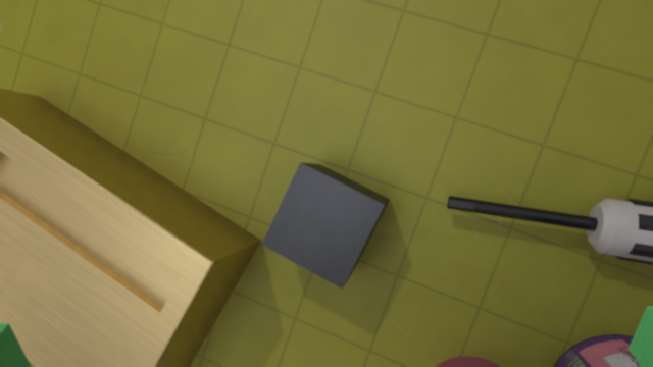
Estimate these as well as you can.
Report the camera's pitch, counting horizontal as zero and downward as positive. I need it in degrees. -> 78°
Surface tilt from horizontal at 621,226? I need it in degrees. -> 7°
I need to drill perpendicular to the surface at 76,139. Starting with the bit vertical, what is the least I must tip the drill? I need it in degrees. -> 90°
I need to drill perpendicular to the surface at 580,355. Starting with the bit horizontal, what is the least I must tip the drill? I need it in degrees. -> 0°
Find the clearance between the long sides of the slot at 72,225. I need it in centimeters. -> 1.6 centimeters
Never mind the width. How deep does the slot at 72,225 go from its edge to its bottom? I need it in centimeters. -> 0.4 centimeters
